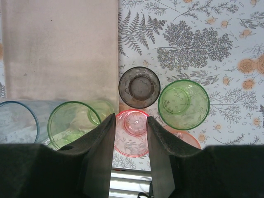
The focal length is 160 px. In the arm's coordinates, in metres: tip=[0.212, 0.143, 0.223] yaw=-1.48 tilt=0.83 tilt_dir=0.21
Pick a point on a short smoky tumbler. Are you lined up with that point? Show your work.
Short smoky tumbler: at (139, 87)
Where the gripper would land, going straight down: (142, 105)
Gap right in the image ≈ -0.011 m
Gap up in the image ≈ 0.034 m
Image right, in the arm's axes = (cos(yaw), sin(yaw)) = (cos(-1.48), sin(-1.48)) = (0.091, -0.996)
Image up, in the arm's axes = (-sin(yaw), cos(yaw)) = (0.996, 0.091)
Move = gap right × image right + gap up × image up = -0.011 × (0.091, -0.996) + 0.034 × (0.996, 0.091) = (0.033, 0.014) m
Target = tip + move = (0.212, 0.143) + (0.033, 0.014) = (0.245, 0.157) m
Length of the move = √(0.033² + 0.014²) = 0.036 m
Lined up (within 0.02 m)? 0.036 ≥ 0.02, so no
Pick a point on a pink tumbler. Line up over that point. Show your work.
Pink tumbler: at (132, 136)
Where the gripper would land, going straight down: (142, 105)
Gap right in the image ≈ -0.028 m
Gap up in the image ≈ -0.077 m
Image right, in the arm's axes = (cos(yaw), sin(yaw)) = (cos(-1.48), sin(-1.48)) = (0.091, -0.996)
Image up, in the arm's axes = (-sin(yaw), cos(yaw)) = (0.996, 0.091)
Move = gap right × image right + gap up × image up = -0.028 × (0.091, -0.996) + (-0.077) × (0.996, 0.091) = (-0.079, 0.021) m
Target = tip + move = (0.212, 0.143) + (-0.079, 0.021) = (0.133, 0.164) m
Length of the move = √((-0.079)² + 0.021²) = 0.082 m
Lined up to begin with (within 0.02 m)? 0.082 ≥ 0.02, so no
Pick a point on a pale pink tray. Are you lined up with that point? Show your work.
Pale pink tray: at (58, 49)
Where the gripper would land, going straight down: (142, 105)
Gap right in the image ≈ -0.198 m
Gap up in the image ≈ 0.120 m
Image right, in the arm's axes = (cos(yaw), sin(yaw)) = (cos(-1.48), sin(-1.48)) = (0.091, -0.996)
Image up, in the arm's axes = (-sin(yaw), cos(yaw)) = (0.996, 0.091)
Move = gap right × image right + gap up × image up = -0.198 × (0.091, -0.996) + 0.120 × (0.996, 0.091) = (0.102, 0.208) m
Target = tip + move = (0.212, 0.143) + (0.102, 0.208) = (0.314, 0.351) m
Length of the move = √(0.102² + 0.208²) = 0.232 m
Lined up (within 0.02 m)? 0.232 ≥ 0.02, so no
